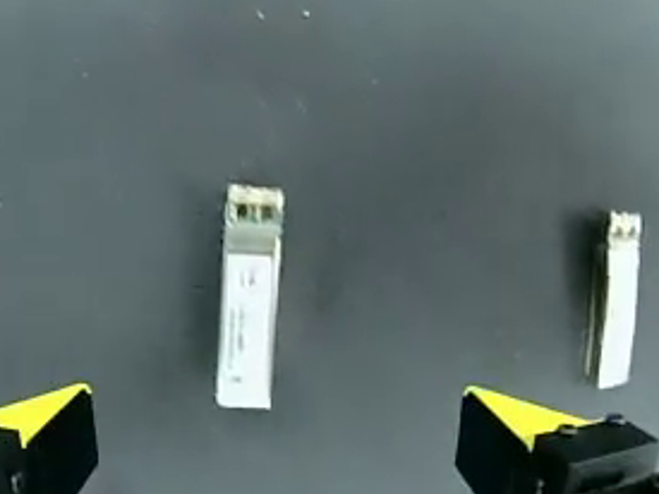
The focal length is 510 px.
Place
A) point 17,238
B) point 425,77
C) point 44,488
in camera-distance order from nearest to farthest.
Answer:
point 44,488 < point 17,238 < point 425,77

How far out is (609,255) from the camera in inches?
5.64

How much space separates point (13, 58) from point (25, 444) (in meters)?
0.114

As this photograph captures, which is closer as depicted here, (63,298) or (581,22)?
(63,298)

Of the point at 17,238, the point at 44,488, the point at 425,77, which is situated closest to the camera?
the point at 44,488

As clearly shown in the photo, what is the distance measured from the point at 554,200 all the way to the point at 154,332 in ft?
0.420

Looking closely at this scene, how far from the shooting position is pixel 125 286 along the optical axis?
12.9 centimetres

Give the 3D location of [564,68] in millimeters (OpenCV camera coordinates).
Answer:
(83, -59, 153)

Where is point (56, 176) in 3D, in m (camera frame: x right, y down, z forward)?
(-0.076, -0.019, 0.126)

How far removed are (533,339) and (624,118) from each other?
8.6 cm

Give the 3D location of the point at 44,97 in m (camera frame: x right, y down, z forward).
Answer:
(-0.082, -0.043, 0.125)

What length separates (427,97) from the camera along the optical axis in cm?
14.4

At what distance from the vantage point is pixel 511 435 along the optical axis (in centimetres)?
8.5

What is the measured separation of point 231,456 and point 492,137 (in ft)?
0.400

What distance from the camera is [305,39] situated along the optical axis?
13.8 cm

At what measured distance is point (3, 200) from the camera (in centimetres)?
12.3

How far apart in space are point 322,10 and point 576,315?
12.6cm

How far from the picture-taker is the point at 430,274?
0.144 m

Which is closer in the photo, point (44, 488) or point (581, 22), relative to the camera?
point (44, 488)

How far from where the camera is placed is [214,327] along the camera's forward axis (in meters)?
0.133

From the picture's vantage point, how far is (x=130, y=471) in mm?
129

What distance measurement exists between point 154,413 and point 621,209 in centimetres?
16.5

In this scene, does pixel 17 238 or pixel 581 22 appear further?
pixel 581 22
